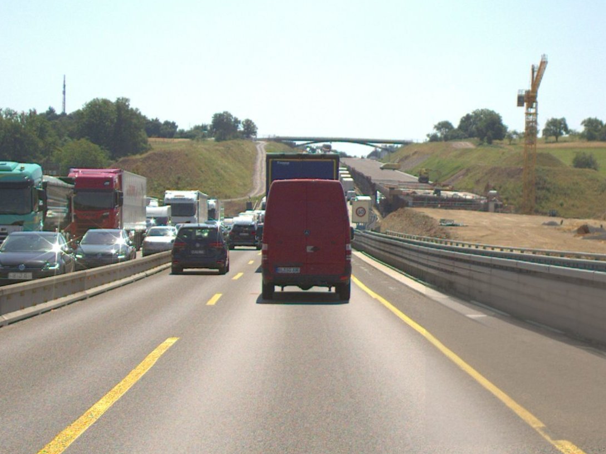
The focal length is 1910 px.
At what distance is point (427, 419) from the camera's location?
1558 cm

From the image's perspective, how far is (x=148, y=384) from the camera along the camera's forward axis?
18.9 metres

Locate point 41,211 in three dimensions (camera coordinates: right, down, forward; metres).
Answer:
(-8.88, -0.52, 64.74)

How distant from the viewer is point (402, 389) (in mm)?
18608

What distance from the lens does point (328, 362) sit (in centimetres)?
2221

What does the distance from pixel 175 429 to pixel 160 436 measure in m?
0.50

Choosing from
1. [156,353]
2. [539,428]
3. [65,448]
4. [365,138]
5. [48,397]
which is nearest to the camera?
[65,448]

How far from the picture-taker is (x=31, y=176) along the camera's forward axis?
6504 cm

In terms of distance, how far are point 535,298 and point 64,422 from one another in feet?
63.4

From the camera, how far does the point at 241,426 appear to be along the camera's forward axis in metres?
15.0

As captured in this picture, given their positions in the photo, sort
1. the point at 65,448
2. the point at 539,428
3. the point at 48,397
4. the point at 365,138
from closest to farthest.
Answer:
the point at 65,448, the point at 539,428, the point at 48,397, the point at 365,138

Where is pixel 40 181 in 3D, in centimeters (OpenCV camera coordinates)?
(-894, -155, 6492)

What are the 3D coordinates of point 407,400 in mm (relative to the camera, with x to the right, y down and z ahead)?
(954, 1574, 17425)

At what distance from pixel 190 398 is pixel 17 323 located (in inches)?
476

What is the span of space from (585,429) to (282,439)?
265cm

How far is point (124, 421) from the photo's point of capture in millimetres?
15261

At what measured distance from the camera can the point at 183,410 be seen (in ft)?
53.2

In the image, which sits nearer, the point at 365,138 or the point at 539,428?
the point at 539,428

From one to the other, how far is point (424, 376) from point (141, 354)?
4299 mm

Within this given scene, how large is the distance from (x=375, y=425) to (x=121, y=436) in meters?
2.15

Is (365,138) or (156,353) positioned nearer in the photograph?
(156,353)

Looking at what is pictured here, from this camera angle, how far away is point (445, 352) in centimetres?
2430

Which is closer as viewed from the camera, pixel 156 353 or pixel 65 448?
pixel 65 448
